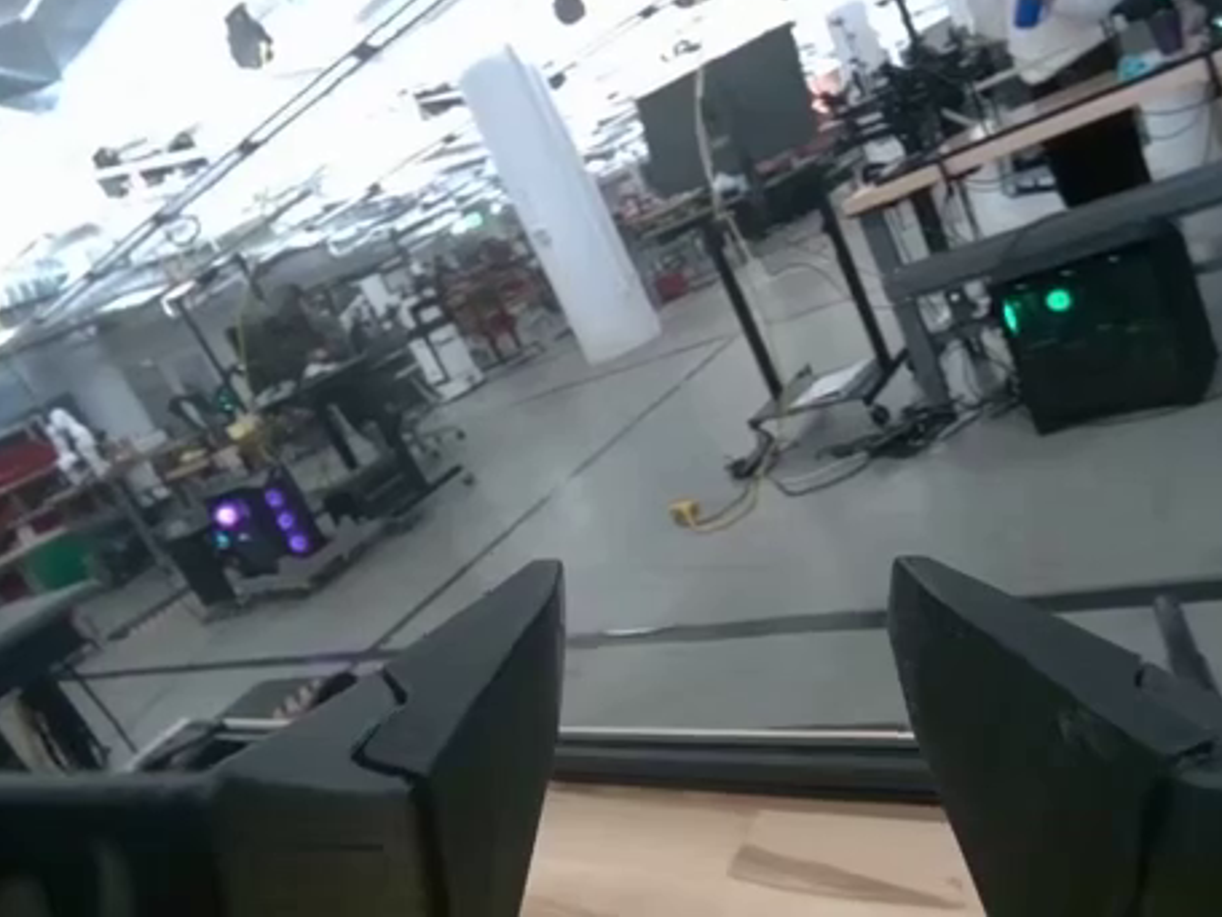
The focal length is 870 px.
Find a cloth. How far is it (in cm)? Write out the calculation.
Pixel: (1065, 36)
Endpoints: (963, 18), (1108, 18)
Size in the image = 1108 - 963 = 145 px
Real size: about 47.6 cm
Distance = focal length * real size / size in the image = 870 * 47.6 / 145 = 285.6 cm
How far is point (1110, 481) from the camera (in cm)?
213.9
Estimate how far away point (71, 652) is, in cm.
105.4
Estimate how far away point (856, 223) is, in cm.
346.5
